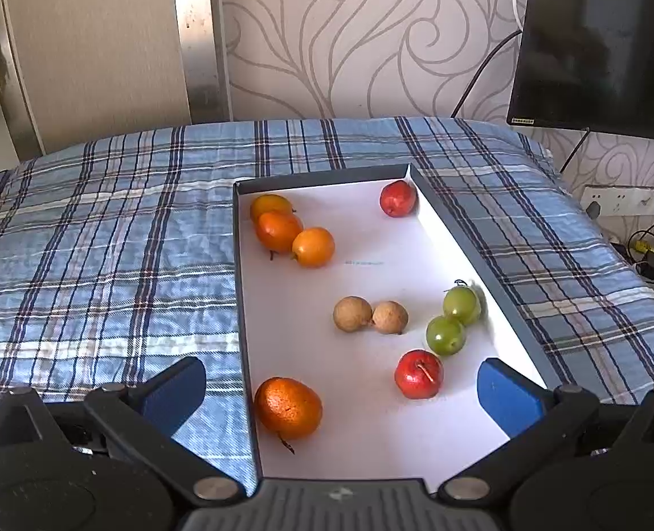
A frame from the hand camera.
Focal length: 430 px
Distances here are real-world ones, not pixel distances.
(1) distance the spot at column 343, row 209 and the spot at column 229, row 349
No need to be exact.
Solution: 178 millimetres
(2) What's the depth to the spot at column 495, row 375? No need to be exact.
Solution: 119 millimetres
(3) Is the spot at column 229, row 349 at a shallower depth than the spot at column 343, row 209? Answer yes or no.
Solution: Yes
